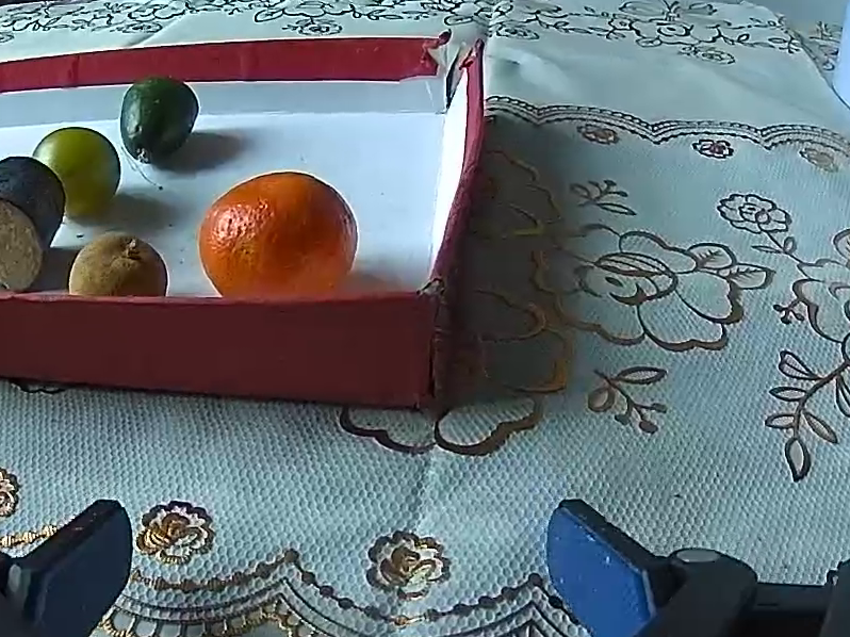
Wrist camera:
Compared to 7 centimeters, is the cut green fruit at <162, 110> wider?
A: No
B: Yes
A
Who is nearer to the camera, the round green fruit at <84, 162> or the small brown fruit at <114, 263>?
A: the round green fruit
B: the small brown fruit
B
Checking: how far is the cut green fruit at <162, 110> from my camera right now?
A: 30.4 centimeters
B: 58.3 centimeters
A
